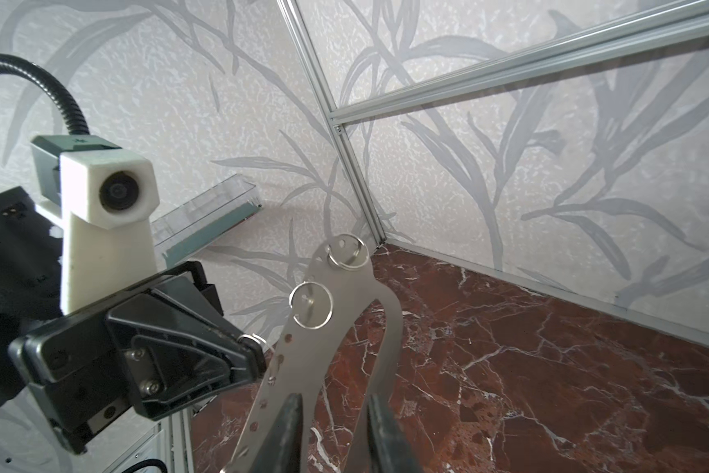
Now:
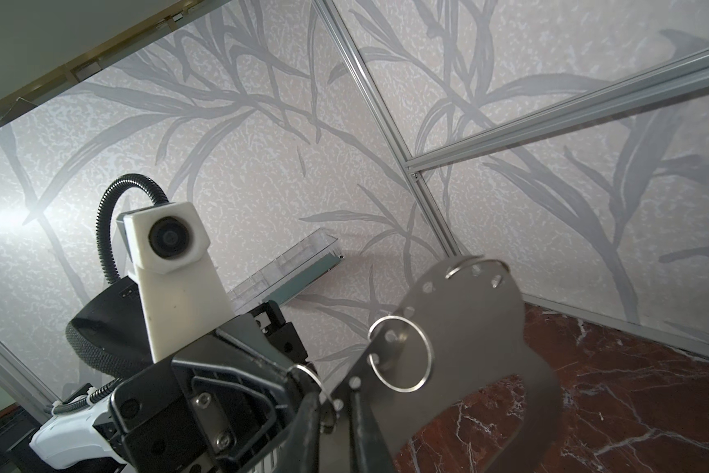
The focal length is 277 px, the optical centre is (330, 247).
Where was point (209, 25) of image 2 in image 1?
out of view
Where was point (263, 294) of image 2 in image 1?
[166, 243]
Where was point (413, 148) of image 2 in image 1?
[338, 98]
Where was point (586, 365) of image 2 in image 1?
[463, 303]
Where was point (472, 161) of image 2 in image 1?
[391, 119]
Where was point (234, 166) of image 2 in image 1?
[124, 84]
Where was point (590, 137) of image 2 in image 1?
[487, 106]
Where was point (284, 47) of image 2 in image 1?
out of view
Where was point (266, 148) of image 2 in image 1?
[168, 68]
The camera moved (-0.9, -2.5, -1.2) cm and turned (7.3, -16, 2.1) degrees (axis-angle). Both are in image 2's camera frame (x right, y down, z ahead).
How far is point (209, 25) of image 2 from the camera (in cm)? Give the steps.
In image 1: out of view, so can't triangulate
Depth by eye ≈ 64.7 cm
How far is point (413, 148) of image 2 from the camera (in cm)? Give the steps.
In image 1: (338, 98)
Lens distortion: small, but non-square pixels can throw off triangulation
Depth by eye ≈ 75.4 cm
